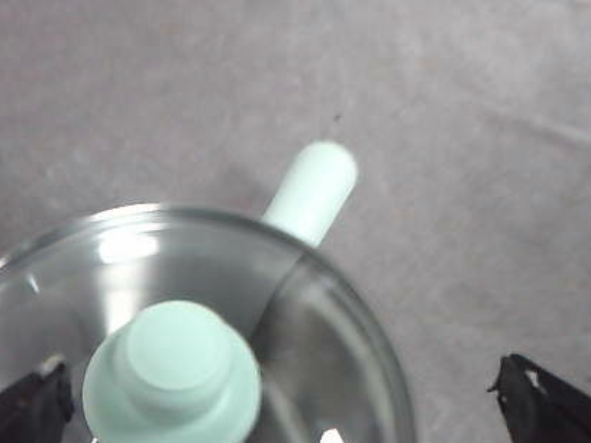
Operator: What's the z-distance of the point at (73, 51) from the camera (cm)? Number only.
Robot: 50.3
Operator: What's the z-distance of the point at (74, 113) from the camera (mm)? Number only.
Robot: 464
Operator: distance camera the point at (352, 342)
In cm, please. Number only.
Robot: 23.7
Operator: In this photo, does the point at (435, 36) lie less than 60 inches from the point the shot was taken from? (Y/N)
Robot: Y
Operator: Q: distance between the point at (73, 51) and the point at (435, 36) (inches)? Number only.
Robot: 12.1
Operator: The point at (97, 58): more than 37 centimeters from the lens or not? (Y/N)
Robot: Y
